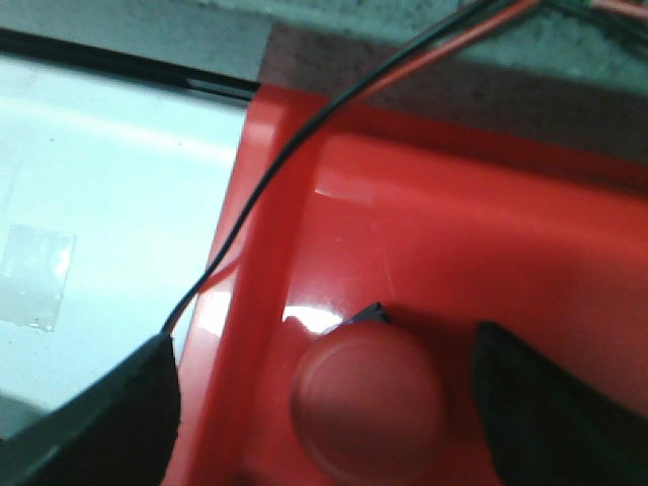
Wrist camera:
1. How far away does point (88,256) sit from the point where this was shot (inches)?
about 8.2 inches
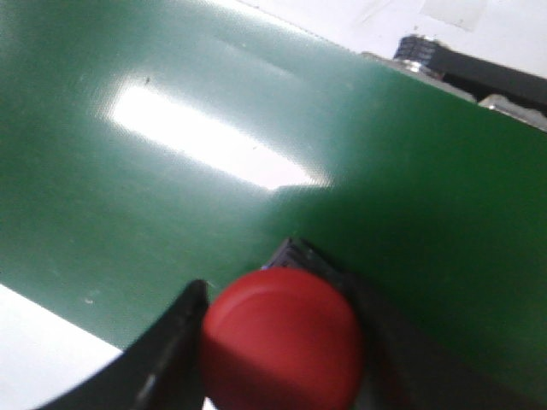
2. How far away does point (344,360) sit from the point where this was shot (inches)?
about 3.4 inches
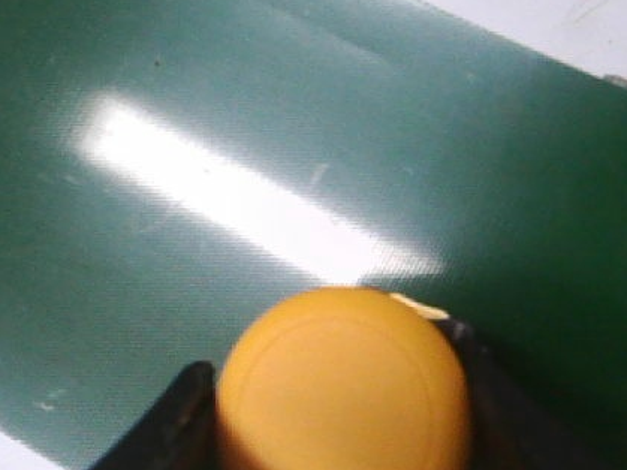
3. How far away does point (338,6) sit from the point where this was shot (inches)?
about 7.4 inches
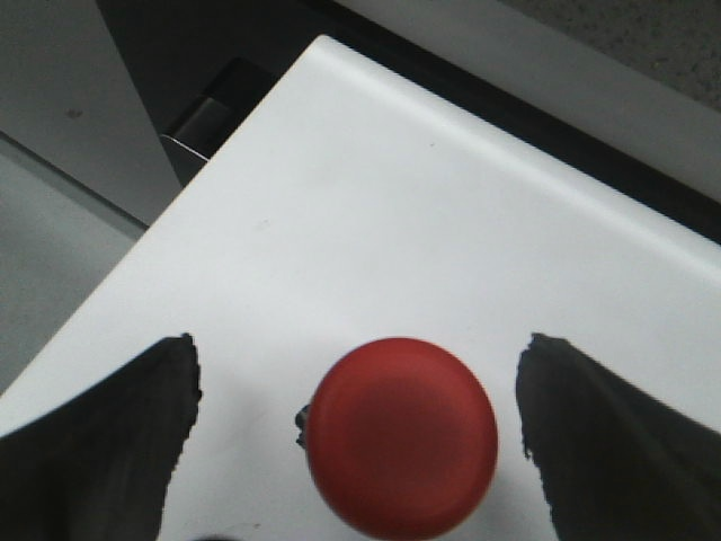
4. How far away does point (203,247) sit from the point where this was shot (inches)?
about 7.8 inches
